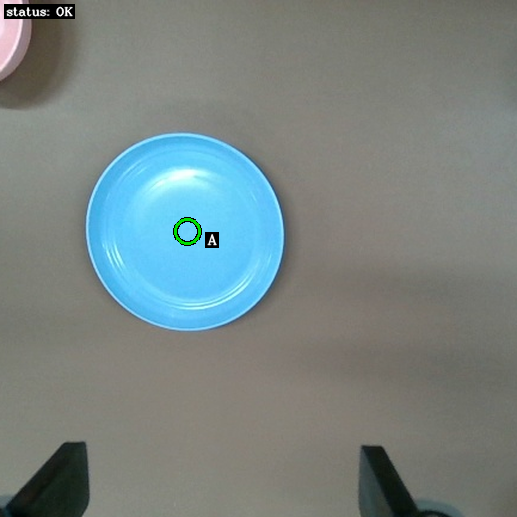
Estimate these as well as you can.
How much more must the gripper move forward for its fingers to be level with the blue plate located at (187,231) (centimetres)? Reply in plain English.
Depth-wise, along the approach, the blue plate located at (187,231) lies in front of the fingers by 33.1 cm.
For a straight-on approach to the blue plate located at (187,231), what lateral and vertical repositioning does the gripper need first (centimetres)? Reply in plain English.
Along its own axes, the gripper should go toward the blue plate located at (187,231) by 6.1 cm to the left and 8.2 cm up.
